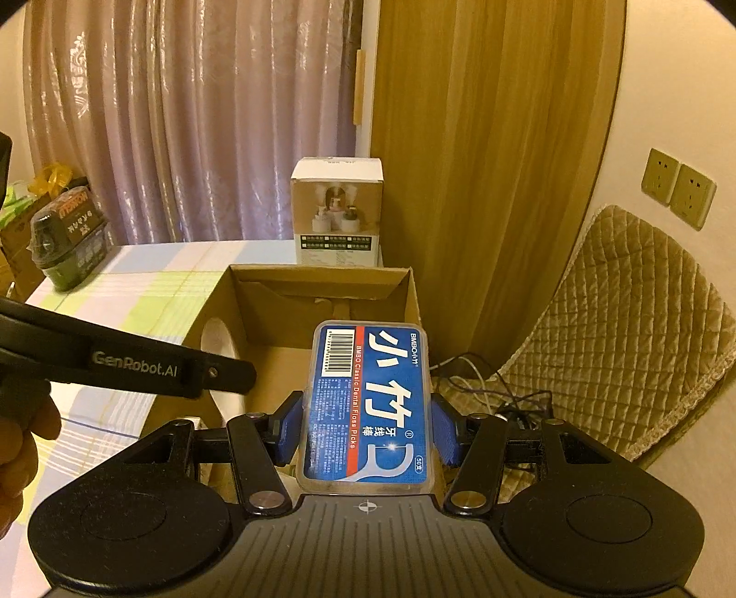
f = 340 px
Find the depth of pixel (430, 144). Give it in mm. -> It's 559 millimetres away.
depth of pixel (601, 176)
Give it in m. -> 0.576 metres or so.
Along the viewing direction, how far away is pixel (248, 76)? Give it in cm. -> Looks like 107.1 centimetres.
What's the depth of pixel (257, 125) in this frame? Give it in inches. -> 48.1 inches.
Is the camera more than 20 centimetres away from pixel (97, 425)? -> Yes.
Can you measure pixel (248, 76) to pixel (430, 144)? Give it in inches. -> It comes to 40.0 inches.
